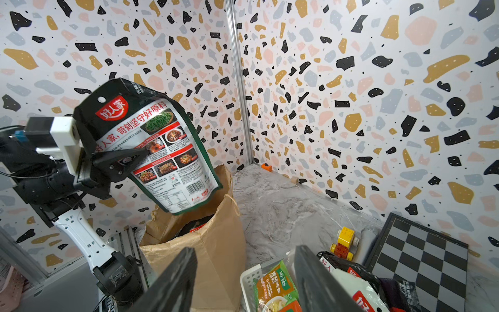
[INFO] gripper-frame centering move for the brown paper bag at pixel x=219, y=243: 6 cm left and 25 cm down
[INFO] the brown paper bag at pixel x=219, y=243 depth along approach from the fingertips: 21 cm
